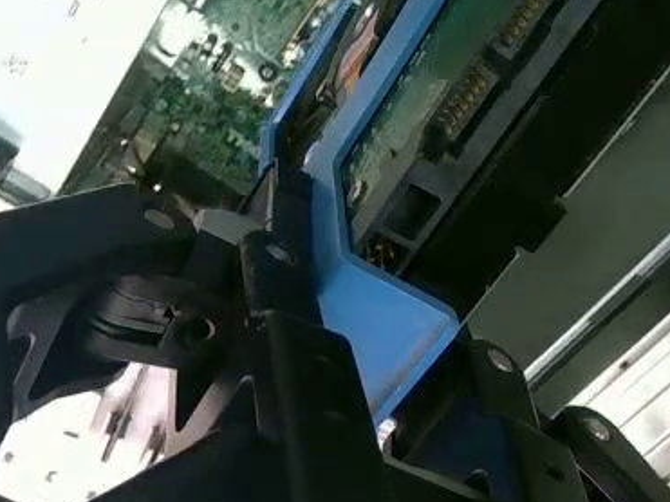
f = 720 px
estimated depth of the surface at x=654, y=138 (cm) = 40.6
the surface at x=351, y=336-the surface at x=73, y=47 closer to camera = surface at x=351, y=336
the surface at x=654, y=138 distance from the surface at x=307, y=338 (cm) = 36.8
